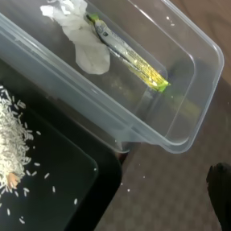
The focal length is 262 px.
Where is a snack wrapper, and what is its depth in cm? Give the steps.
Pixel: (130, 62)
Endpoints: (87, 17), (164, 90)
Span in the image = sqrt((164 - 87)**2 + (90 - 17)**2) = 106 px
Real span ~ 12.8 cm
Depth = focal length * real span / span in the image = 262 * 12.8 / 106 = 31.6 cm
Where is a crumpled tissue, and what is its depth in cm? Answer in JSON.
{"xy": [76, 30], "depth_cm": 29.8}
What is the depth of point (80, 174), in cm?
30.0
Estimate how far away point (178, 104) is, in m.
0.293
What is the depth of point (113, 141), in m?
0.320
